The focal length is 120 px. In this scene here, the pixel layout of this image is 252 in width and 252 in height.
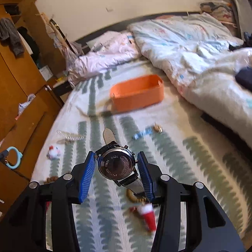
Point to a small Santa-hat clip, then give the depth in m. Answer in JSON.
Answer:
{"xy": [147, 215], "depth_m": 0.173}

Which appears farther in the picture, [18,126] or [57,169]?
[18,126]

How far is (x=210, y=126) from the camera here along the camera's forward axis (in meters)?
0.288

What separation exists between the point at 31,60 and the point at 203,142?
1859 millimetres

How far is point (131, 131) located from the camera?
0.355 meters

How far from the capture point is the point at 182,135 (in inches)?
11.47

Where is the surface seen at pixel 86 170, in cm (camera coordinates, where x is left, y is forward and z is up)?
(3.0, 8.7, -3.5)

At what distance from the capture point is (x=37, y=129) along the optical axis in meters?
0.979

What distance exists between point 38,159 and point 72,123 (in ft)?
0.803

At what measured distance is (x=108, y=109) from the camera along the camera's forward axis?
1.623 feet

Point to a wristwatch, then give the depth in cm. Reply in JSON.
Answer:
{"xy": [117, 165], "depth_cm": 11.6}

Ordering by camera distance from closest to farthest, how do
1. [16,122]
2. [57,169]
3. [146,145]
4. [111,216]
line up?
[111,216]
[146,145]
[57,169]
[16,122]

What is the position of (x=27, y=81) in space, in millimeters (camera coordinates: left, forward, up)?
(1179, 1027, 545)

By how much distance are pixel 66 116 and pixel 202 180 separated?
65.0 centimetres

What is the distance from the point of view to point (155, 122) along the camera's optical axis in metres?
0.358

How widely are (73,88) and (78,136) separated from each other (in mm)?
814

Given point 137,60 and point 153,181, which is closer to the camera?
point 153,181

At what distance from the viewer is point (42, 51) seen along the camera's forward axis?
124.8 centimetres

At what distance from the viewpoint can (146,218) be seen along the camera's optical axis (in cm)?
17.1
